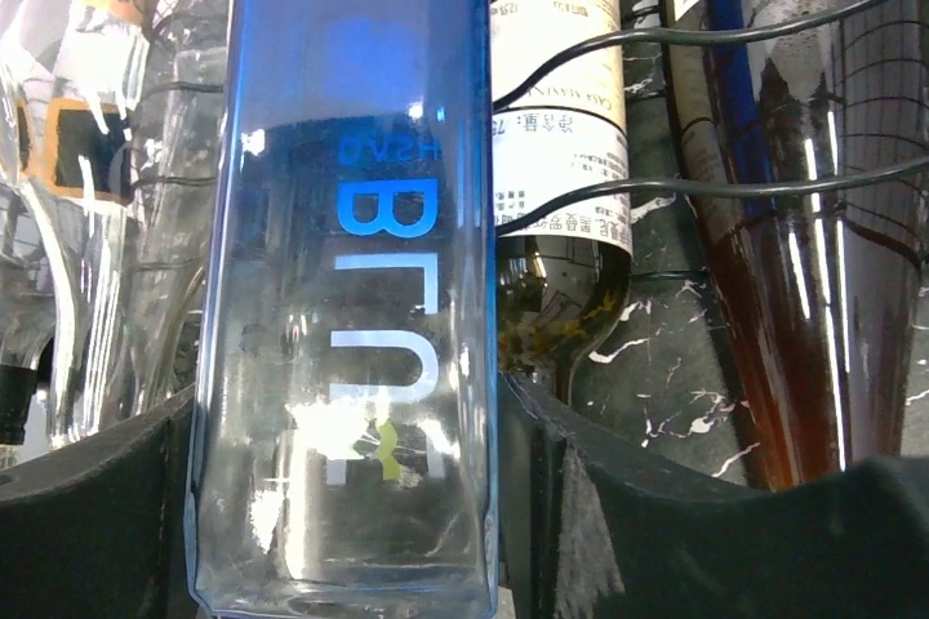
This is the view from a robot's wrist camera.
Q: is it lined up with the white-labelled green bottle at 558,142 within 4 centimetres or not
Reply YES or NO.
A: NO
Q: Teleop check — nudging the hand 4.2 centimetres forward, would it still be short of the red-brown bottle at 810,321? Reply YES or NO.
A: NO
Q: Give the lateral move that would center the gripper on the red-brown bottle at 810,321. (in centimeters) Just the number. Use signs: + is right.
A: +12.9
Q: How far back from the lens is the white-labelled green bottle at 558,142 in centimeters? Just the number.
A: 18.8
Q: how much to nudge the hand left or right for the blue square bottle at 345,258
(in centimeters) Just the number. Use signs: + is right.
A: -0.2
